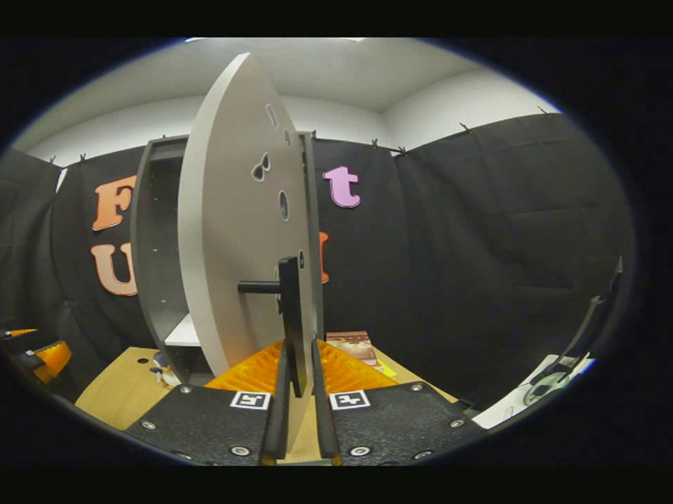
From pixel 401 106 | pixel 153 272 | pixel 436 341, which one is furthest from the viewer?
pixel 401 106

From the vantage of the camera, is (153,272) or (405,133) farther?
(405,133)

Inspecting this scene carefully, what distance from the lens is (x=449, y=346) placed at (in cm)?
104.2

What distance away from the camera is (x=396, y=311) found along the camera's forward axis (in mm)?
1238

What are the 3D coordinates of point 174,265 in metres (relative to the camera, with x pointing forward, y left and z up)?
(0.609, 0.544, -0.050)

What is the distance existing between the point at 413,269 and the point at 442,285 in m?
0.209

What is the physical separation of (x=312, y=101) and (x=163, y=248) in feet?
7.587

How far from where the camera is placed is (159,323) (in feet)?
1.363

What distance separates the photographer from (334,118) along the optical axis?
197.8 cm

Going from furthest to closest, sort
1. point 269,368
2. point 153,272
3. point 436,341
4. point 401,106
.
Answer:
point 401,106 → point 436,341 → point 153,272 → point 269,368

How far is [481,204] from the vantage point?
3.075 feet

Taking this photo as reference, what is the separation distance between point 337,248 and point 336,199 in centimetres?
28.3

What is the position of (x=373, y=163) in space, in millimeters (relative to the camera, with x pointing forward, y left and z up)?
(1268, -243, 613)

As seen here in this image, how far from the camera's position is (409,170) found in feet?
4.270

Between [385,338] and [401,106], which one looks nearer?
[385,338]

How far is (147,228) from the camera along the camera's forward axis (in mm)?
427

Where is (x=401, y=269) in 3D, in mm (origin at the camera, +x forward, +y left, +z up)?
(1260, -380, -110)

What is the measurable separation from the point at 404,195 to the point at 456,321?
0.893m

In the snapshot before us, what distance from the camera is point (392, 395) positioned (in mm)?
67

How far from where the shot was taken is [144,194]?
1.297 feet

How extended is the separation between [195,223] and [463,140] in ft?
4.522

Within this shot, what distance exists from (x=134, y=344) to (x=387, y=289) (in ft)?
4.777

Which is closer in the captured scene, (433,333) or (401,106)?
(433,333)
